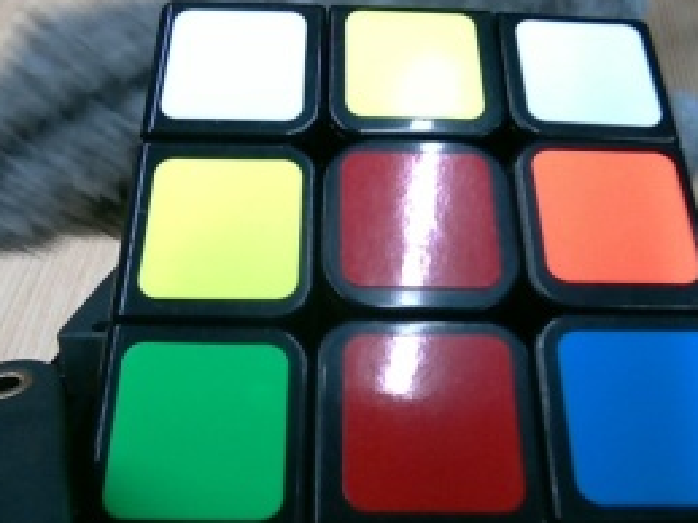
Prompt: How far off is the cube at x=419, y=265 from whoever took this picture?
Response: 7.4 cm

Prompt: Camera-to-surface at x=640, y=341 range?
Response: 7.0 cm

Prompt: Let me know how far beyond the surface at x=596, y=389 the surface at x=68, y=68 sits along the viewing direction.
Response: 3.9 cm

Prompt: For the log: distance between the surface at x=596, y=389 and the cube at x=419, y=265?
Response: 2.5 cm

